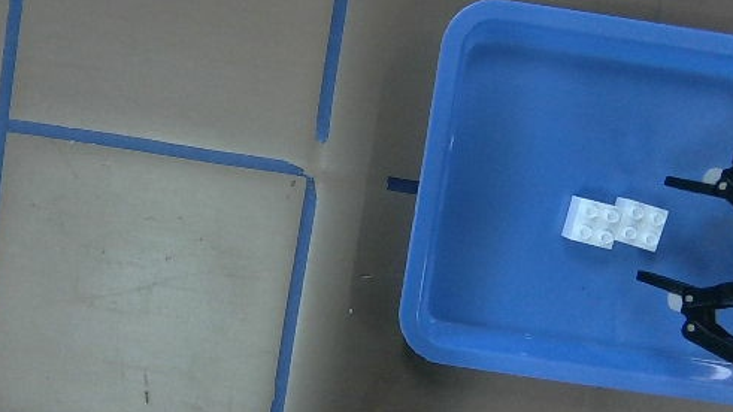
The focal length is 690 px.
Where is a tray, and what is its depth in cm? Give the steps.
Position in the image: (560, 103)
Edge pixels: (594, 385), (646, 23)
Size in pixels = sqrt((646 - 594)**2 + (385 - 23)**2) = 366 px
Actual size ~ 26.4 cm
Depth = focal length * actual size / size in pixels = 690 * 26.4 / 366 = 49.8 cm
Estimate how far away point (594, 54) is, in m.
0.513
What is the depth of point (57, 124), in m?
0.524
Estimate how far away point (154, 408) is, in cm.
54.1
